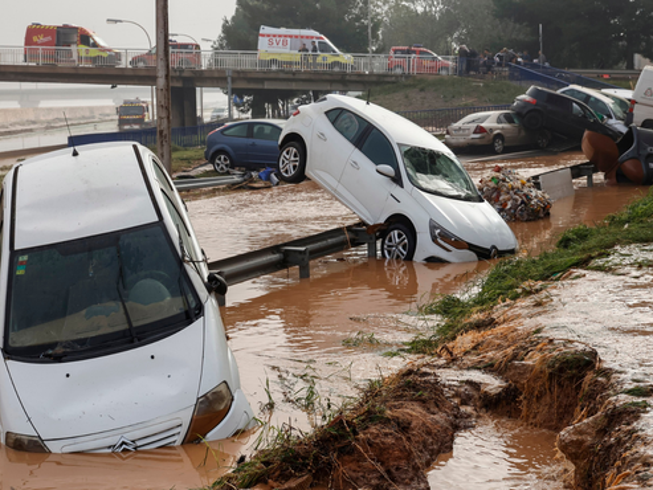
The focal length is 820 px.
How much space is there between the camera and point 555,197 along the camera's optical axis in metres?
18.5

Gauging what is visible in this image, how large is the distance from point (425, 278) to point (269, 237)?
4.43 m

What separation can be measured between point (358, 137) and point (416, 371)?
708cm

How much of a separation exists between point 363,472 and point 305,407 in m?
1.78

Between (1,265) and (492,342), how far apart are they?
3.85 metres

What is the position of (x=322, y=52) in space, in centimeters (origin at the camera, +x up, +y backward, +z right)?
(1216, -5153, -25)

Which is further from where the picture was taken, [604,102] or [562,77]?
[562,77]

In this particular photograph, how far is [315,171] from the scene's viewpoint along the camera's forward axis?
13.1 m

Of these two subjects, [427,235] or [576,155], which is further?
[576,155]

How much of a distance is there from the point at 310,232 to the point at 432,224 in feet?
12.5

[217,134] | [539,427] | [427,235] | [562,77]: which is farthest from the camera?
[562,77]

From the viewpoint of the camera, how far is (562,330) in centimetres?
617

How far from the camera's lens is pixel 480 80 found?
47.6 m

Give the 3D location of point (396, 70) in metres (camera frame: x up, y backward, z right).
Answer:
(10.84, -50.89, 4.37)

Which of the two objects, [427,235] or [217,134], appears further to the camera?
[217,134]

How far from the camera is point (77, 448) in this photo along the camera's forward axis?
5.11 meters

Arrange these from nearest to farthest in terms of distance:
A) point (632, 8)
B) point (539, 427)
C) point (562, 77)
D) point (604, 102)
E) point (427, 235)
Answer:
point (539, 427) → point (427, 235) → point (604, 102) → point (562, 77) → point (632, 8)

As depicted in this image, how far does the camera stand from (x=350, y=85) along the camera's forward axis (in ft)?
168

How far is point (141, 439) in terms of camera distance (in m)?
5.15

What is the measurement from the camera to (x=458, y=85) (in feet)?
154

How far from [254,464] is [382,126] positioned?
345 inches

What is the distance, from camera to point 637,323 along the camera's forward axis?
6.19 metres

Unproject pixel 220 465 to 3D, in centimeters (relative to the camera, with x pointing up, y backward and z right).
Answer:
(-134, -497, -65)
